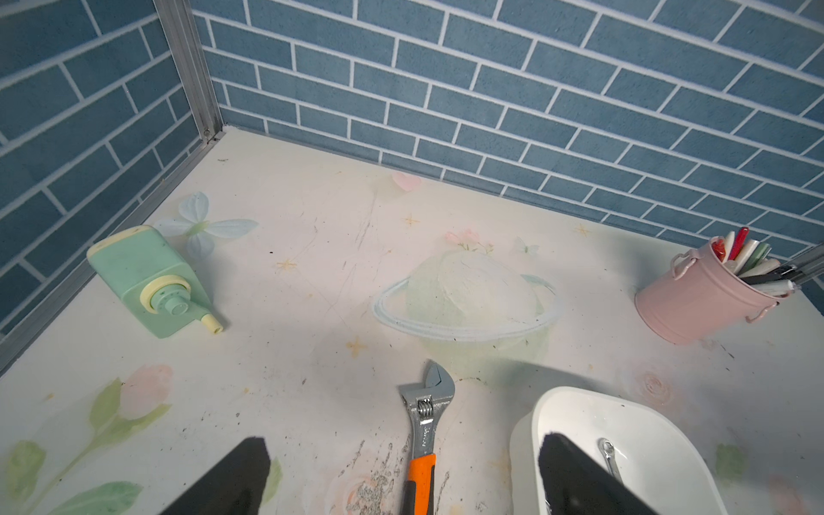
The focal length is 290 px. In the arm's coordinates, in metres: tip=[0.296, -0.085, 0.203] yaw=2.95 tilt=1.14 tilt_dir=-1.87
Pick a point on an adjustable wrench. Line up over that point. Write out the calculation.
Adjustable wrench: pixel (423, 423)
Spot straight below the gripper: (351, 485)
Offset right in the picture ≈ 0.063 m
Offset up in the picture ≈ 0.046 m
Picture right, in the arm's axes = (cos(yaw), sin(yaw)) = (cos(2.95), sin(2.95)) = (-0.982, 0.190)
Picture up, in the arm's axes = (-sin(yaw), cos(yaw)) = (-0.190, -0.982)
Move = offset right × picture right + offset up × picture up = 0.063 × (-0.982, 0.190) + 0.046 × (-0.190, -0.982) = (-0.071, -0.033) m
New position = tip + move = (0.296, -0.085) + (-0.071, -0.033) = (0.225, -0.118) m
Distance to move = √((-0.071)² + (-0.033)²) = 0.078 m
Lined up already (within 0.02 m)? 0.078 ≥ 0.02, so no
